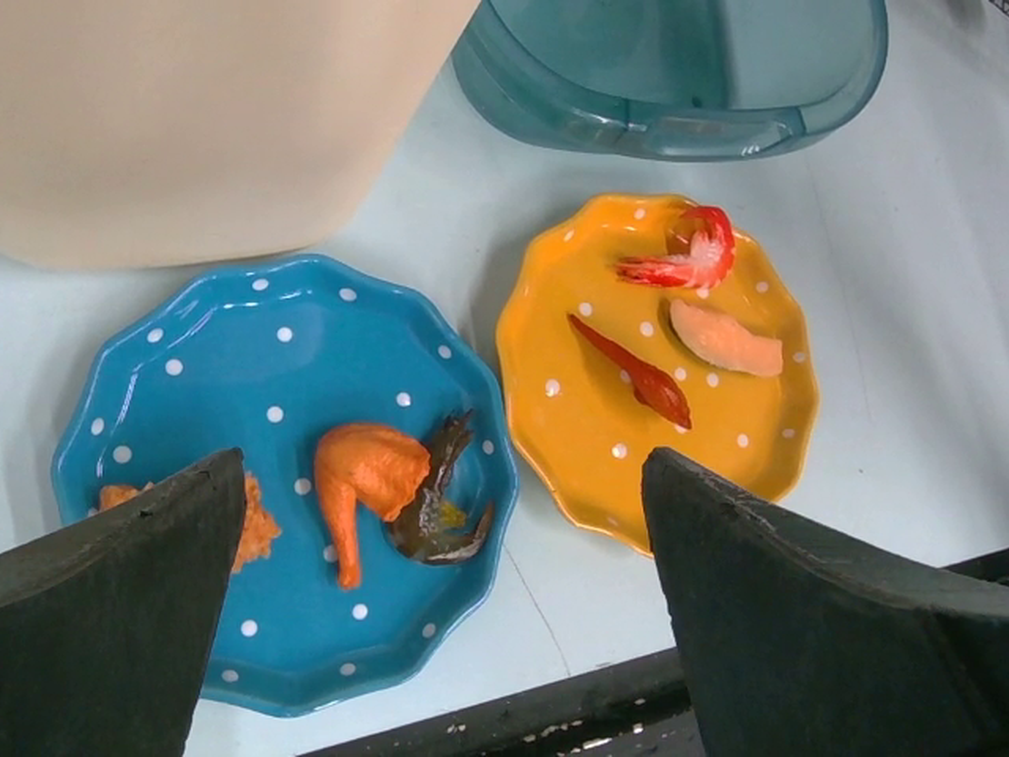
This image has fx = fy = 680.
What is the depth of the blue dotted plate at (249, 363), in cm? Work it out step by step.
Real span ~ 19.5 cm
Edges: (161, 305), (439, 646)
Span in pixels = sqrt((439 - 161)**2 + (646 - 305)**2) = 440 px
Depth = focal length * real span / span in pixels = 680 * 19.5 / 440 = 30.1 cm
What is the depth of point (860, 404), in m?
0.428
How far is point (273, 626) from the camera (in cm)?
29.9
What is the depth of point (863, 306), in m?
0.441
